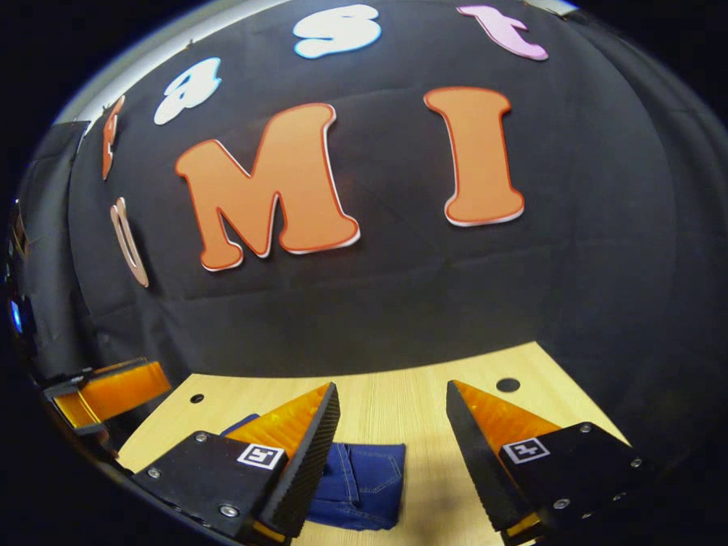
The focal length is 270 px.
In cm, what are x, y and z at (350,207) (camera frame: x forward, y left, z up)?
(44.6, 2.5, 13.2)

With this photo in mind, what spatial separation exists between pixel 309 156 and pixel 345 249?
8.20 inches

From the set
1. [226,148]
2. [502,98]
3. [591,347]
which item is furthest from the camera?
[591,347]

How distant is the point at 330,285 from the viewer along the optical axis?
524 mm

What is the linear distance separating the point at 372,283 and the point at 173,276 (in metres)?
0.529

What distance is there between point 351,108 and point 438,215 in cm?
27.0

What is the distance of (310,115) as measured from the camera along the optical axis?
37.1cm

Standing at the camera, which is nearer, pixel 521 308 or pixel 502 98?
pixel 502 98

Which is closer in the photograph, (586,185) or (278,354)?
(586,185)

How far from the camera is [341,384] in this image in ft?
2.019

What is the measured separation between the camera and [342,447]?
376 mm

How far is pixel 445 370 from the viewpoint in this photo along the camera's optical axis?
0.575 meters

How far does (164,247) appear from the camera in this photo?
51.9 centimetres

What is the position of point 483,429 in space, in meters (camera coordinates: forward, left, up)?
(0.083, -0.049, -0.076)

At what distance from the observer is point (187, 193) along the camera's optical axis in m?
0.449

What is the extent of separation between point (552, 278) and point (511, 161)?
30.8 centimetres

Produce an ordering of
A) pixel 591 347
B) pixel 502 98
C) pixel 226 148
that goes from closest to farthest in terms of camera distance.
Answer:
pixel 502 98 → pixel 226 148 → pixel 591 347

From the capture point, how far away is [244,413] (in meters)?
0.543

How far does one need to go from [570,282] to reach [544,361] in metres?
0.225

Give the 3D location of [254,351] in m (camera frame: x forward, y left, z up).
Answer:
(0.645, 0.309, -0.245)

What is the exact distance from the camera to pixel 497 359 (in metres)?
0.549

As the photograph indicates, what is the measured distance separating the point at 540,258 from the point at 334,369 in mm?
588

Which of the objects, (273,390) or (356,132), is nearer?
(356,132)
